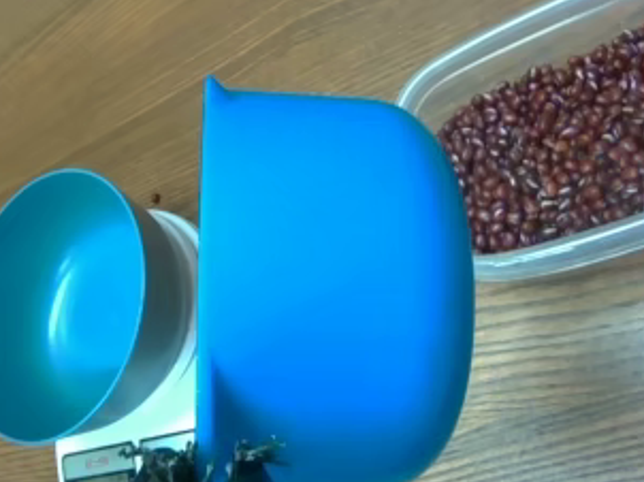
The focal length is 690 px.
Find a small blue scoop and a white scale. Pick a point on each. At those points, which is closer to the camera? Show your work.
Small blue scoop: at (335, 237), depth ≈ 10.0 cm
White scale: at (97, 461), depth ≈ 46.5 cm
Compare the depths: 10.0 < 46.5
Closer: small blue scoop
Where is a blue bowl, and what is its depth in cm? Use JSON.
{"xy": [73, 312], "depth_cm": 48.8}
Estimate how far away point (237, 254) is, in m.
0.098
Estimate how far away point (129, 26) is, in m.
0.599
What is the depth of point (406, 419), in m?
0.100
